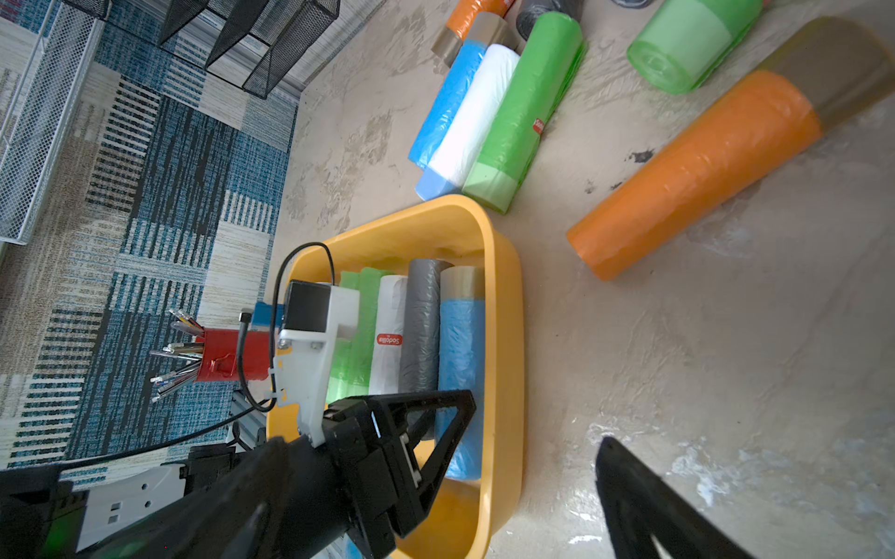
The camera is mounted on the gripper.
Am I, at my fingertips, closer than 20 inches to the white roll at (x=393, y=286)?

Yes.

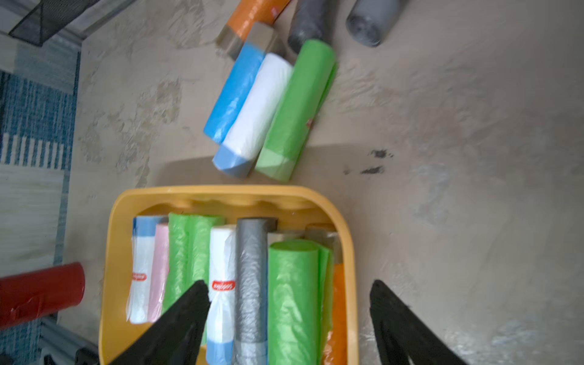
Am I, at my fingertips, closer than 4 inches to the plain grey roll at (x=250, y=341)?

No.

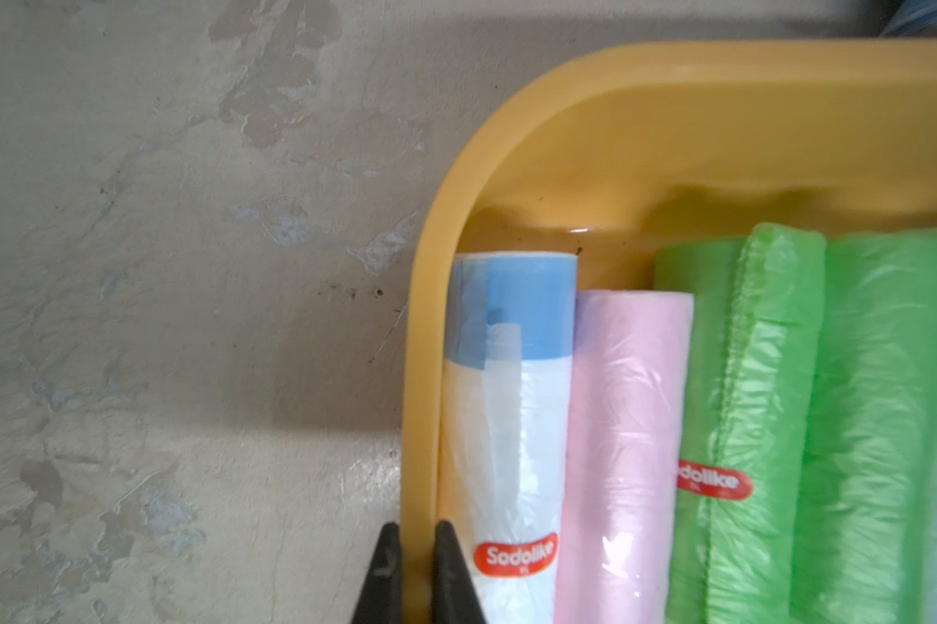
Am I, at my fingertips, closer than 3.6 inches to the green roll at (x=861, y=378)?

No.

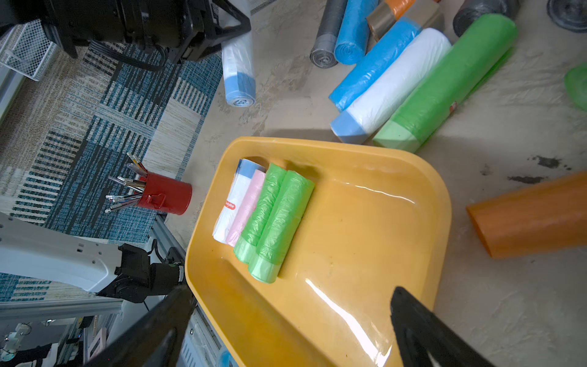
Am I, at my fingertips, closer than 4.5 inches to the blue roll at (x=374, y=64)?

No.

